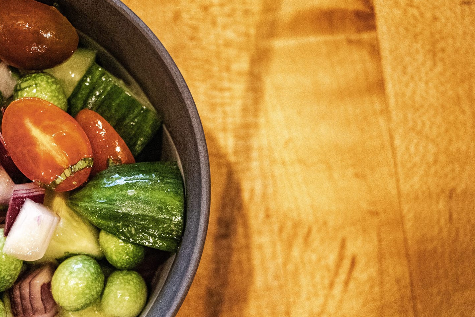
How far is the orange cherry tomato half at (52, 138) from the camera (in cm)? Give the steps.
Endpoints: (45, 100), (45, 185)
Actual size ~ 2.7 cm
Size in the image = 185 - 100 = 85 px
Focal length ~ 1290 px
Depth = focal length * actual size / size in the image = 1290 * 2.7 / 85 = 41.0 cm
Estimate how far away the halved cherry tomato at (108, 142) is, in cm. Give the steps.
Endpoints: (85, 108), (105, 169)
Actual size ~ 2.0 cm
Size in the image = sqrt((105 - 85)**2 + (169 - 108)**2) = 64 px
Depth = focal length * actual size / size in the image = 1290 * 2.0 / 64 = 40.3 cm
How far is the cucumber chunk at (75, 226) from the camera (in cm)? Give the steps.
Endpoints: (50, 190), (50, 260)
Actual size ~ 2.3 cm
Size in the image = 260 - 190 = 70 px
Depth = focal length * actual size / size in the image = 1290 * 2.3 / 70 = 42.4 cm
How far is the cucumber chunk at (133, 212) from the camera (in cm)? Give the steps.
Endpoints: (67, 202), (184, 202)
Actual size ~ 3.7 cm
Size in the image = 184 - 67 = 117 px
Depth = focal length * actual size / size in the image = 1290 * 3.7 / 117 = 40.8 cm
